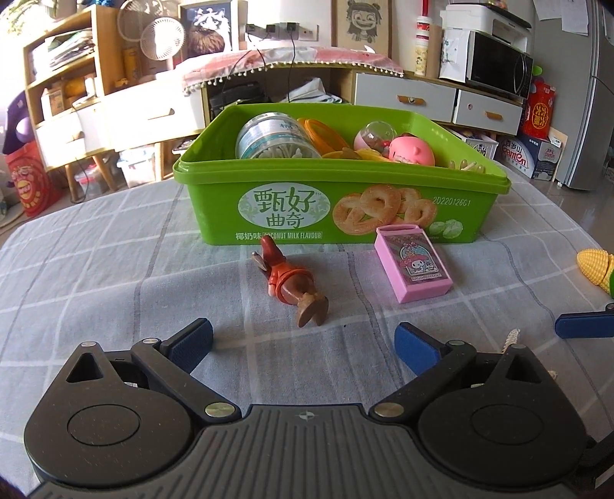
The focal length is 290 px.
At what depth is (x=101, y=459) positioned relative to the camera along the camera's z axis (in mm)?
34

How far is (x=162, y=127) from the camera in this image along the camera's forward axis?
2.875 feet

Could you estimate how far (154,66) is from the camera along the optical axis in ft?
2.86

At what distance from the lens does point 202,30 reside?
862 millimetres

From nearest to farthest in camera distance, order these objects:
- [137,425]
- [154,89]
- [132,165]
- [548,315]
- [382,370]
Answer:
1. [137,425]
2. [382,370]
3. [548,315]
4. [154,89]
5. [132,165]

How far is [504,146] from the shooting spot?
1.33m

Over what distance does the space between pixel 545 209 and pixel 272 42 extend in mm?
1163

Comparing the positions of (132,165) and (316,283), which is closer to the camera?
(316,283)

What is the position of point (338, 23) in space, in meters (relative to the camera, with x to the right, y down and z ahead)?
(0.144, -1.043, 0.946)

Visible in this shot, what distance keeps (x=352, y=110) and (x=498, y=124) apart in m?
1.28

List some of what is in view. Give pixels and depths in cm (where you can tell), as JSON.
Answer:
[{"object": "clear jar", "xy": [274, 138]}, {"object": "pink pig toy", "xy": [413, 150], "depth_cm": 24.4}, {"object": "small brown-red figurine", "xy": [290, 282], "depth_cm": 15.7}, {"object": "pink card box", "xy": [413, 265], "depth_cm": 17.6}, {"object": "green husk", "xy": [612, 285]}, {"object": "green cookie bin", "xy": [215, 200], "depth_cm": 17.9}]

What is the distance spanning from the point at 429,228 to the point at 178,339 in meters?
0.19

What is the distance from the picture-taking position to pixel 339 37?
3.246 ft

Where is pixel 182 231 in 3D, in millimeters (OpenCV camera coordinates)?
(-102, -23, 223)

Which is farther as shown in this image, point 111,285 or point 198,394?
point 111,285

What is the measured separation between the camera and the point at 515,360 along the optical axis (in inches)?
3.00

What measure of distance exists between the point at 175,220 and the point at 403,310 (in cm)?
19.9

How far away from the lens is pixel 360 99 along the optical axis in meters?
0.95
